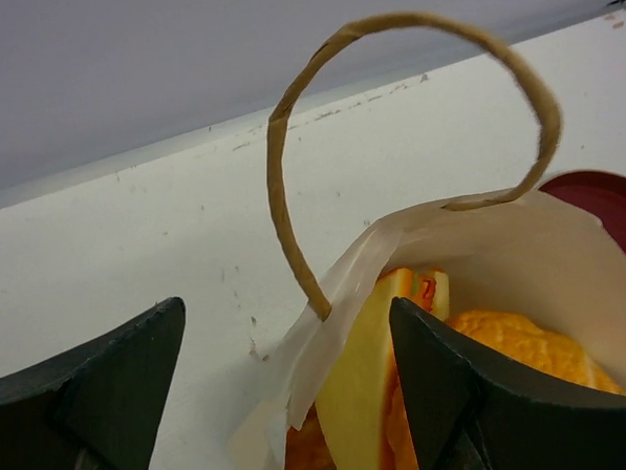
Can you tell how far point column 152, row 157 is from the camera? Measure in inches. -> 17.7 in
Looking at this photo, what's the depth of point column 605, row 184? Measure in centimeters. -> 52.5 cm
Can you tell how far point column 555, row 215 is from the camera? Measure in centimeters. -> 18.1 cm
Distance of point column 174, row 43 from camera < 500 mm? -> Yes
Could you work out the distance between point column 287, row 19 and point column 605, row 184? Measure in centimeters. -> 45.0 cm
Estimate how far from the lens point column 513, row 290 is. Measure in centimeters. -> 25.0 cm
